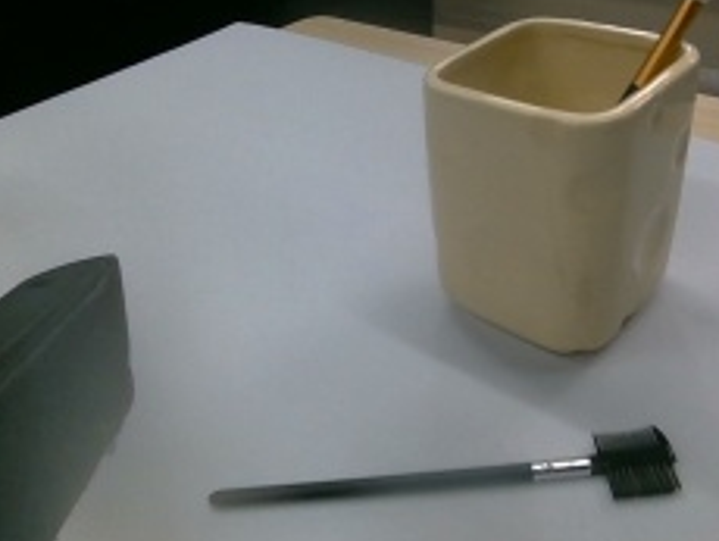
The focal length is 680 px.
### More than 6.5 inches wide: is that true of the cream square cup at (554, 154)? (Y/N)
N

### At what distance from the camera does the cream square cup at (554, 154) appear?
22 centimetres

